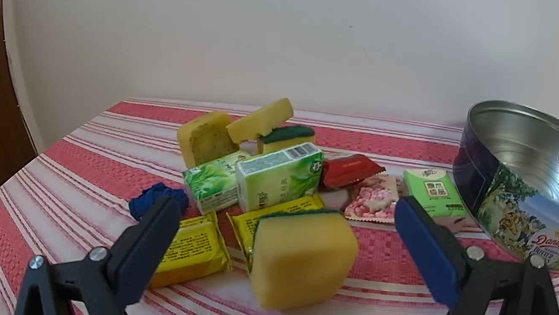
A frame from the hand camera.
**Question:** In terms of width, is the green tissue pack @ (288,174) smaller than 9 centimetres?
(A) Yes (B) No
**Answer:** A

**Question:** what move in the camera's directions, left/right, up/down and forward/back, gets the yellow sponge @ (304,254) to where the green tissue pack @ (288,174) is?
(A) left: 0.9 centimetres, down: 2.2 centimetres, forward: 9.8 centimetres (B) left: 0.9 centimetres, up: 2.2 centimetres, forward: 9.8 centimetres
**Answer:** B

